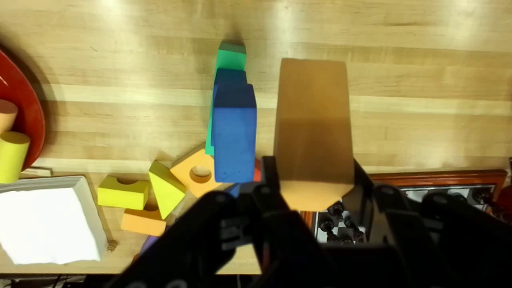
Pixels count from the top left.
**Distance of the orange block at column 314, row 104 relative to the yellow wedge at column 167, row 189?
A) 210 millimeters
B) 115 millimeters
C) 385 millimeters**
C) 385 millimeters

**Which one is more in the foreground, the orange block at column 314, row 104 or the chessboard at column 440, row 177?
A) the chessboard
B) the orange block**
B) the orange block

**teleop here, will the yellow wedge at column 167, row 189 fit between the pads at 70 millimeters open?
A) Yes
B) No**
A) Yes

**Any idea how wide the orange block at column 314, row 104 is?
A) 41 millimeters
B) 70 millimeters
C) 119 millimeters
D) 24 millimeters**
A) 41 millimeters

**How far does the yellow wedge at column 167, row 189 extend at its longest?
A) 20 millimeters
B) 80 millimeters
C) 40 millimeters
D) 159 millimeters**
B) 80 millimeters

**How far is the yellow cylinder at column 13, row 156 from where the picture was taken?
A) 289 millimeters
B) 439 millimeters
C) 667 millimeters**
B) 439 millimeters

